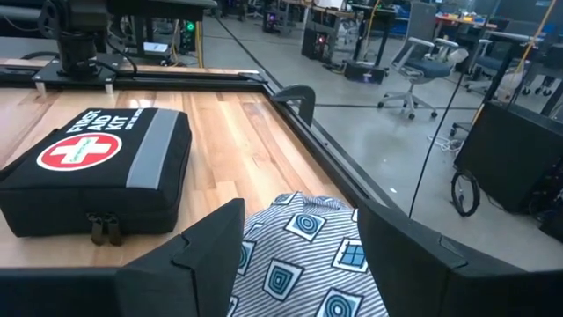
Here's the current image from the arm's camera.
the patterned cloth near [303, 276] distance from fingertips: 0.034 metres
